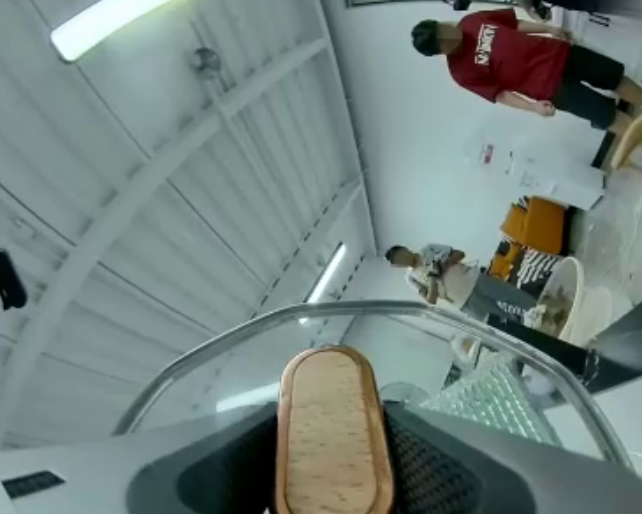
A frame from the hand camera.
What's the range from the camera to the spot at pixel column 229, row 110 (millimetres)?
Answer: 1731 millimetres
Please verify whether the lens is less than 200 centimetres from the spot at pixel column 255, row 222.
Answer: Nope
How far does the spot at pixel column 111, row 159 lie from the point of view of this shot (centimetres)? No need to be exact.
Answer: 137 centimetres
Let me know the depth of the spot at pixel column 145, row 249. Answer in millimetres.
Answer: 1728 millimetres
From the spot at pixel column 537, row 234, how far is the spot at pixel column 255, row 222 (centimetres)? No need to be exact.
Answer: 283 centimetres
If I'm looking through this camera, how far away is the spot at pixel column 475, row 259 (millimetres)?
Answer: 3659 millimetres
